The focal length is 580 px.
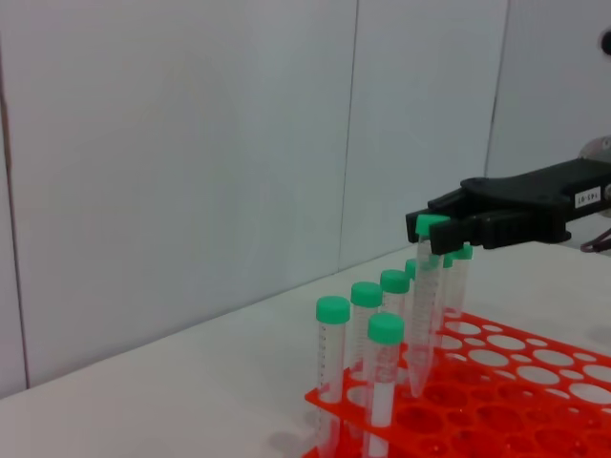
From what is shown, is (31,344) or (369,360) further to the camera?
(31,344)

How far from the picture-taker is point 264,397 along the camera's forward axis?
1.498ft

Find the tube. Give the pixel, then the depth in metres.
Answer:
(425, 304), 0.369 metres

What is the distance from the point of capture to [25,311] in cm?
44.8

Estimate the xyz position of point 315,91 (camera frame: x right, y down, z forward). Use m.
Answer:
(0.018, -0.151, 0.624)

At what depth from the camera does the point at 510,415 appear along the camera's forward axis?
36.2 centimetres

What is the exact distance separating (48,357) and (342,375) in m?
0.25

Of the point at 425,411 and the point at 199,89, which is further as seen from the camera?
the point at 199,89

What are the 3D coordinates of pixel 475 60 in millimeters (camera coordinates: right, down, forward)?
(260, -253, 863)

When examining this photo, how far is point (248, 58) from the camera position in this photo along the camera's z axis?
0.55 m

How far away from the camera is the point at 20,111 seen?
41.1cm

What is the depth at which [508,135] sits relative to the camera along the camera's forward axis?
0.93 meters

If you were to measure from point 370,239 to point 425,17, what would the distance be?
29.0 cm

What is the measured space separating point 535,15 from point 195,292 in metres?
0.68

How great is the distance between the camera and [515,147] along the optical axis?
0.93 metres

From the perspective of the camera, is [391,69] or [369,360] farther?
[391,69]

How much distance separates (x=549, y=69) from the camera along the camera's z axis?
34.65 inches

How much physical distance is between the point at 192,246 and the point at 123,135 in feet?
0.42
